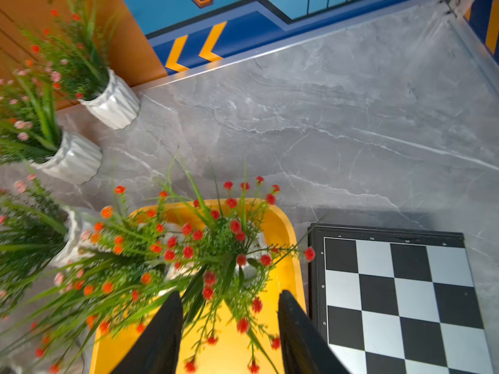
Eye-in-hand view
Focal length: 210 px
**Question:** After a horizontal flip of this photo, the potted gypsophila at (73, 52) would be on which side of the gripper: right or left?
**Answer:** right

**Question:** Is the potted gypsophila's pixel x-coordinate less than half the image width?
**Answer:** yes

